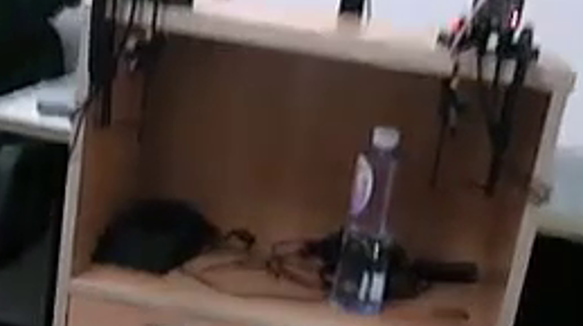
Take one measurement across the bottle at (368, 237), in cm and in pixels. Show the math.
True span ≈ 22.0 cm
Opposite edges: (354, 310), (390, 127)
Apparent span = sqrt((390 - 354)^2 + (310 - 127)^2) = 187 px
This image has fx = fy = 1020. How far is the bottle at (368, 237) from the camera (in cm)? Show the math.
Distance = focal length * true span / apparent span = 1020 * 22.0 / 187 = 120.0 cm
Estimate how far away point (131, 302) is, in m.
1.199
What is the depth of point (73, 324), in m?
1.226
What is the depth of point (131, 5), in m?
1.153
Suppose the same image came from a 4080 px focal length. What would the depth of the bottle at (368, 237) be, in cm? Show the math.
Distance = focal length * true span / apparent span = 4080 * 22.0 / 187 = 480.0 cm
